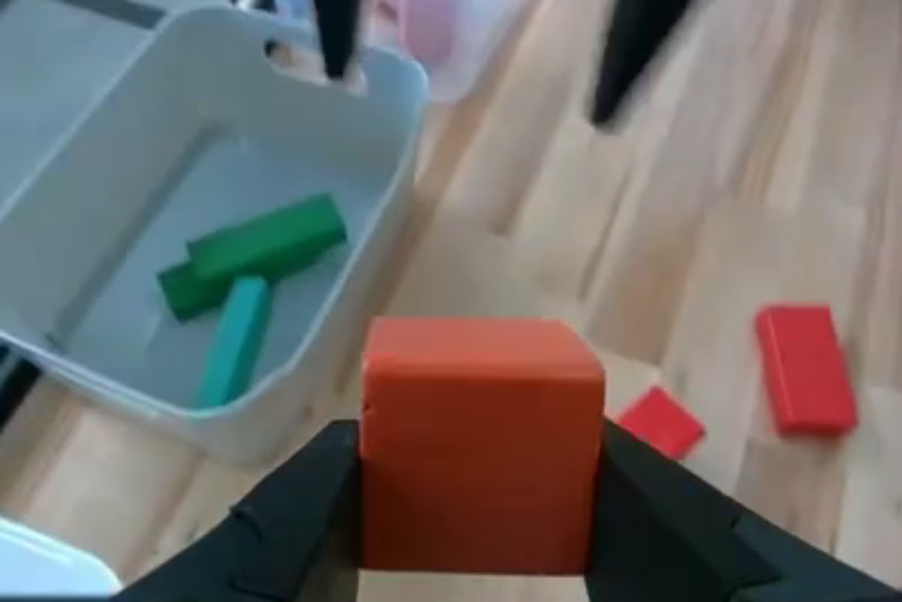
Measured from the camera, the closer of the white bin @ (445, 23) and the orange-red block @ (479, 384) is the orange-red block.
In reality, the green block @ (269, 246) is 31mm wide.
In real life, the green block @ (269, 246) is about 73mm long.
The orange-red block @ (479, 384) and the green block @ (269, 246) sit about 274mm from each other.
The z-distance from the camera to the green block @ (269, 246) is 351mm.
